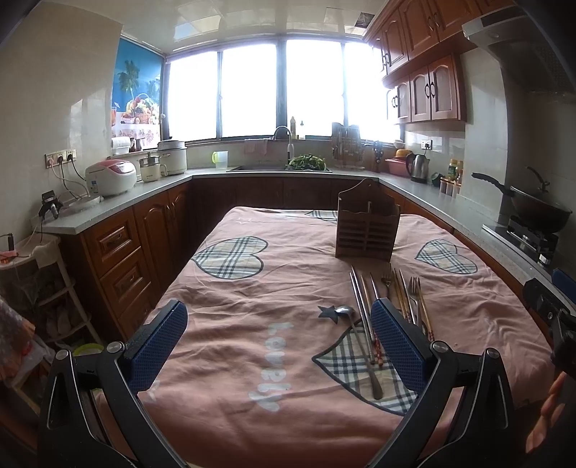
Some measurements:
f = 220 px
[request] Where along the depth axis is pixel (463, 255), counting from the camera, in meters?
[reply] Somewhere near 0.471 meters.
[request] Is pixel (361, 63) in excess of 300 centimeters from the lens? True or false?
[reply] false
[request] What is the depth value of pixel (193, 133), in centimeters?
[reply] Roughly 216.5 centimeters from the viewpoint.
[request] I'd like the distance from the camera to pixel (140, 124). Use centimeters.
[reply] Close to 168.7 centimeters.
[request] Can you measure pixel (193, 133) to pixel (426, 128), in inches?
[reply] About 92.6 inches, straight-line.
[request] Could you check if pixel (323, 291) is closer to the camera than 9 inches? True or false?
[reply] false
